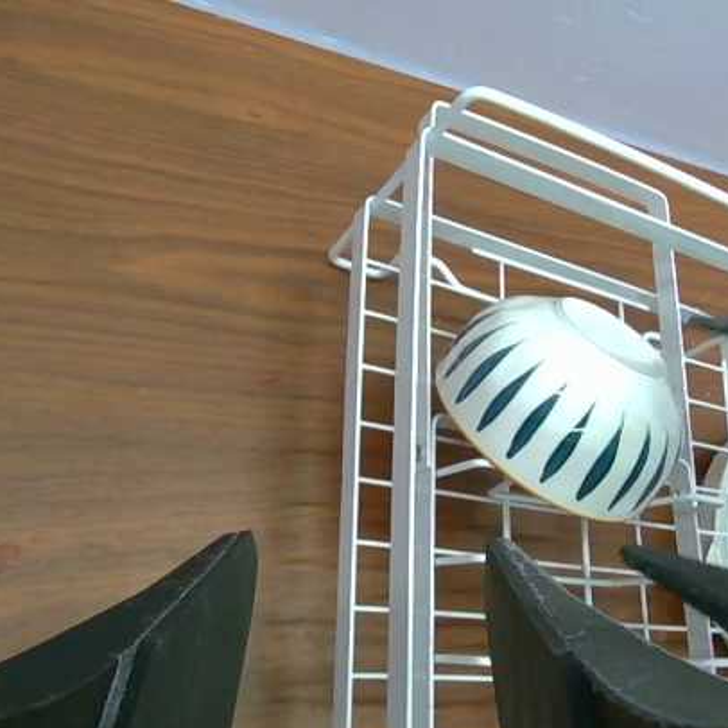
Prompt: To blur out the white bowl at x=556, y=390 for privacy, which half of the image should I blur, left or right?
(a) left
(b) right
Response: b

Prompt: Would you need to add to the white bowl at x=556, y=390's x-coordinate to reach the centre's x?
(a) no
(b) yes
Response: a

